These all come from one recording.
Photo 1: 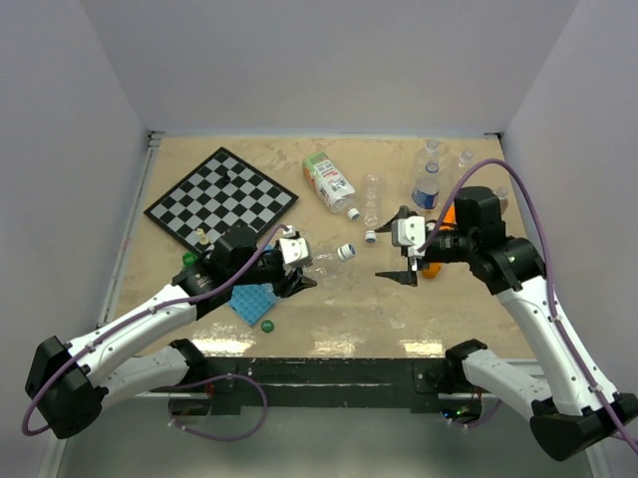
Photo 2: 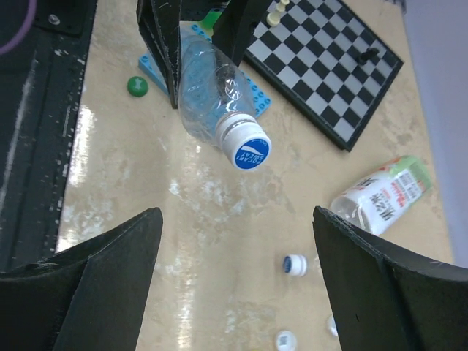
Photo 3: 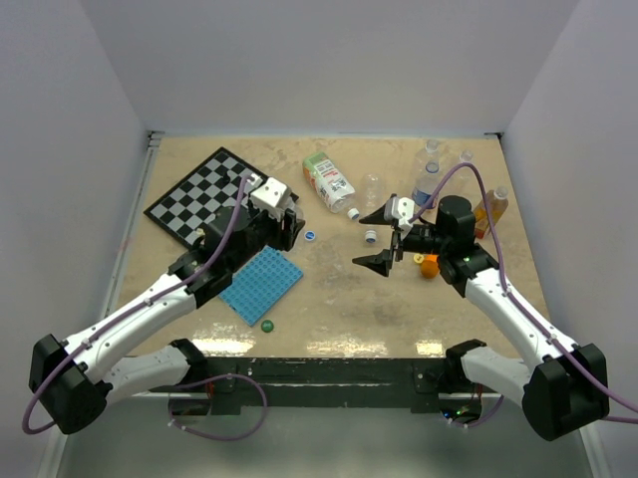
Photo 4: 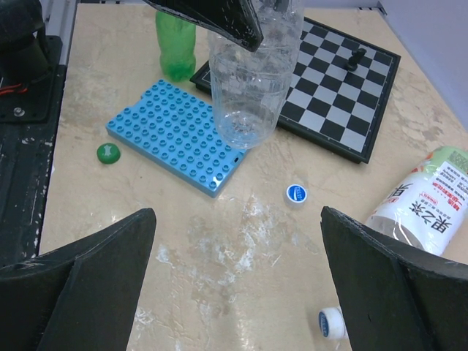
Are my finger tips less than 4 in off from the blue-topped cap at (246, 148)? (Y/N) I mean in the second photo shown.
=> Y
